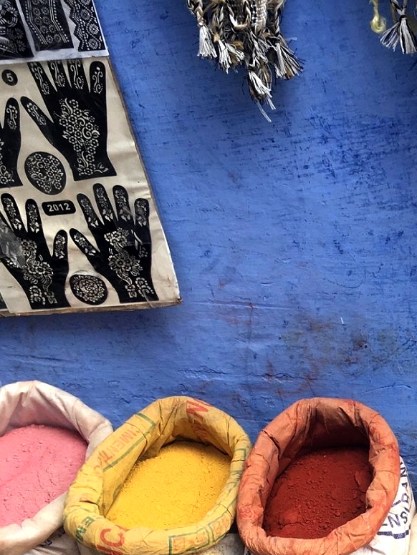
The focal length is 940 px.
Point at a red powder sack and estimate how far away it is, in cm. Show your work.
Pixel: (311, 438)
Opposite edges: (253, 553), (378, 414)
Span in the image = sqrt((378 - 253)^2 + (553 - 414)^2) = 187 px
True span ≈ 32.0 cm
Distance from the camera = focal length * true span / span in the image = 940 * 32.0 / 187 = 160.9 cm
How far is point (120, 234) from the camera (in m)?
1.64
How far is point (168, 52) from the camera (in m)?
1.49
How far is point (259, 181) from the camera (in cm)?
156.5
